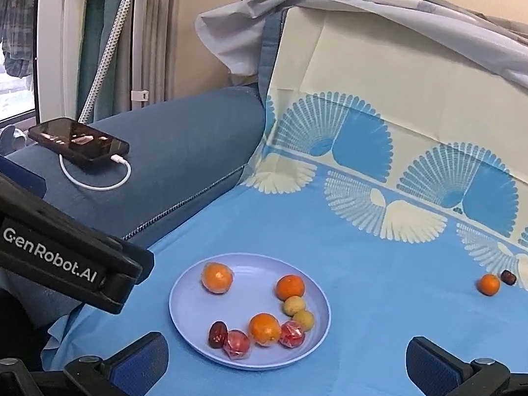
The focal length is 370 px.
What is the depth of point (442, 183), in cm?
73.3
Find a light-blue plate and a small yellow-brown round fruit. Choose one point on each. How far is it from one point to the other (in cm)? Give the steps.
Light-blue plate: pixel (196, 308), depth ≈ 45.1 cm
Small yellow-brown round fruit: pixel (294, 304), depth ≈ 46.6 cm
Offset across the image ≈ 12.4 cm
Depth offset = 46.6 − 45.1 = 1.5 cm
Distance = √(offset across the image² + depth offset²) = √(12.4² + 1.5²) = 12.5 cm
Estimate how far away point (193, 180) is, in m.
0.607
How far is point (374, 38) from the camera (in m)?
0.681
